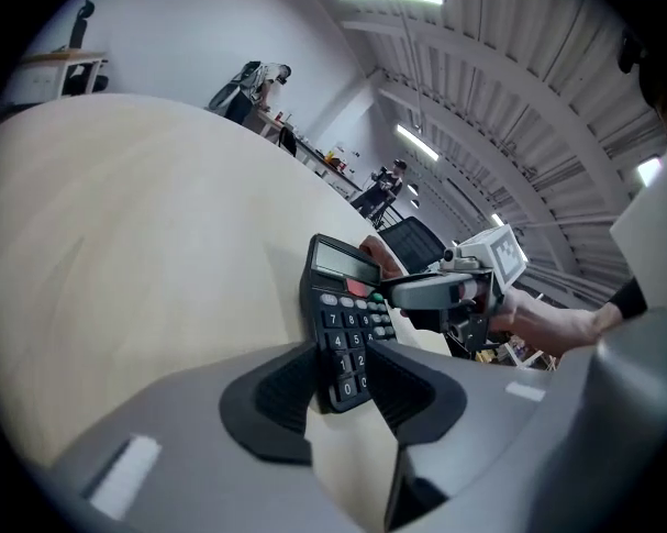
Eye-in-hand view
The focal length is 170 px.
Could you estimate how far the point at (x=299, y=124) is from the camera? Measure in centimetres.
approximately 260.6 centimetres
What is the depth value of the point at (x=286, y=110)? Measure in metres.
approximately 2.167 metres
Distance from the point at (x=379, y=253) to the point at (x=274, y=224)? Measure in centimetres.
approximately 20.5 centimetres
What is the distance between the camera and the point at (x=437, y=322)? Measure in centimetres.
approximately 18.9 centimetres
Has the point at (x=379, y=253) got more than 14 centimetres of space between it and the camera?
yes
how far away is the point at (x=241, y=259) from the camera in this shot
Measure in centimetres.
approximately 13.2 centimetres
